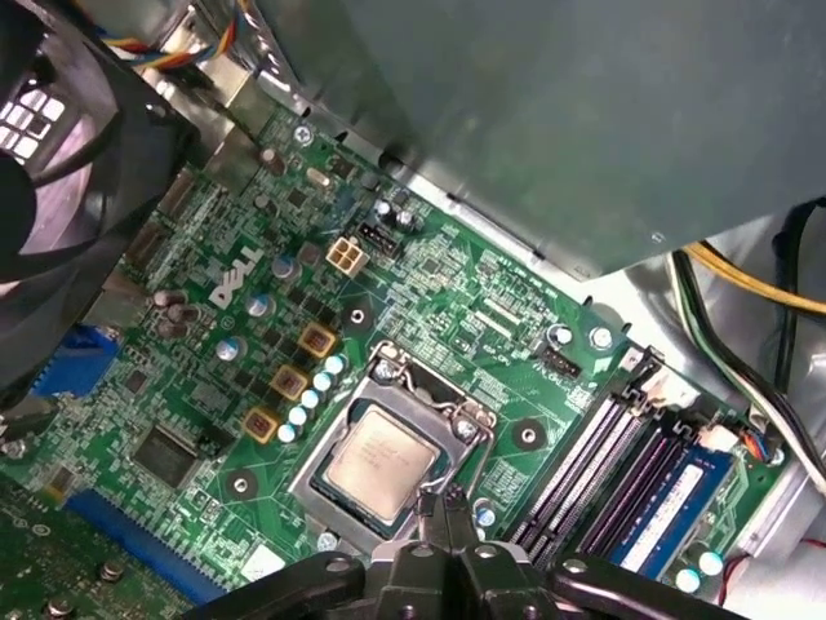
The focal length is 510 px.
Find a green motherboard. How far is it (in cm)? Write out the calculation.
Location: (305, 270)
Edges: (209, 579), (445, 213)
Size in pixels = sqrt((445 - 209)^2 + (579 - 213)^2) = 435 px
True size: about 16.0 cm
Distance = focal length * true size / size in pixels = 510 * 16.0 / 435 = 18.8 cm
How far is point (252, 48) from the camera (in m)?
0.18
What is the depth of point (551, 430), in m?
0.18
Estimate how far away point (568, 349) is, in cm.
18.5
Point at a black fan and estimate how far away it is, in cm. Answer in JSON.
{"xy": [93, 145], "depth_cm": 12.0}
